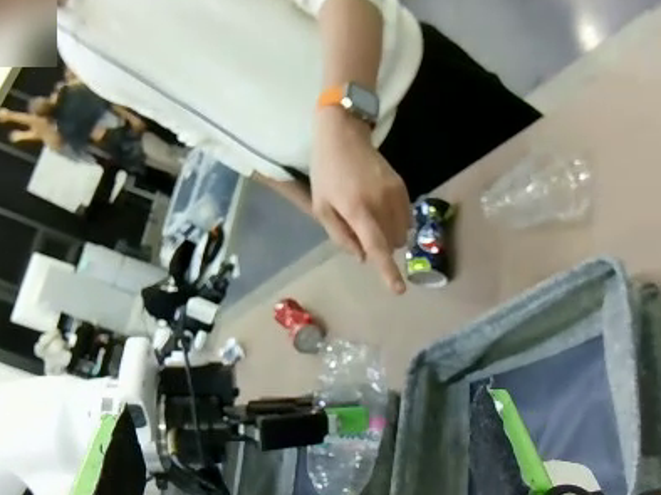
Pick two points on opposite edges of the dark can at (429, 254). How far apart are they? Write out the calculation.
Actual size ≈ 11.4 cm
Opposite edges: (429, 286), (431, 197)
Apparent size = √((431 - 429)² + (286 - 197)²) = 89 px
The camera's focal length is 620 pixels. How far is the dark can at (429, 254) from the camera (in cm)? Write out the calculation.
Distance from the camera = focal length · actual size / apparent size = 620 · 11.4 / 89 = 79.4 cm
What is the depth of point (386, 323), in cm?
84.4
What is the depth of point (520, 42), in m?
2.267
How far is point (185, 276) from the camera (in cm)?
207.2
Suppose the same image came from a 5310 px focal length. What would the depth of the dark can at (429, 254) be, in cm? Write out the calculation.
Distance from the camera = focal length · actual size / apparent size = 5310 · 11.4 / 89 = 680.2 cm
